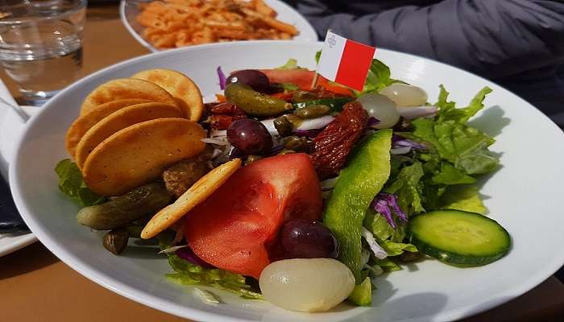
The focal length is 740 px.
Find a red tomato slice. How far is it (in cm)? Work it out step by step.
Pixel: (254, 212)
Endpoints: (197, 254), (312, 166)
Span in pixels = sqrt((312 - 197)^2 + (254 - 166)^2) = 145 px
Actual span: about 6.6 cm
Depth = focal length * actual span / span in pixels = 740 * 6.6 / 145 = 33.7 cm
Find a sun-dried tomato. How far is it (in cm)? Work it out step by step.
Pixel: (338, 139)
Endpoints: (317, 174), (361, 105)
Span in pixels = sqrt((361 - 317)^2 + (174 - 105)^2) = 82 px
Actual span: about 4.1 cm
Depth = focal length * actual span / span in pixels = 740 * 4.1 / 82 = 37.0 cm
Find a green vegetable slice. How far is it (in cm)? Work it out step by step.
Pixel: (357, 196)
Endpoints: (339, 258), (378, 131)
Span in pixels = sqrt((378 - 339)^2 + (258 - 131)^2) = 133 px
Actual span: about 6.4 cm
Depth = focal length * actual span / span in pixels = 740 * 6.4 / 133 = 35.6 cm
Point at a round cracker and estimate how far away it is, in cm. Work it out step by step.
Pixel: (140, 154)
Endpoints: (85, 179), (201, 128)
Span in pixels = sqrt((201 - 85)^2 + (179 - 128)^2) = 127 px
Actual span: about 5.9 cm
Depth = focal length * actual span / span in pixels = 740 * 5.9 / 127 = 34.4 cm
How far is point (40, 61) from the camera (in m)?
0.484
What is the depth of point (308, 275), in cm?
29.8
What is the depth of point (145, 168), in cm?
34.8
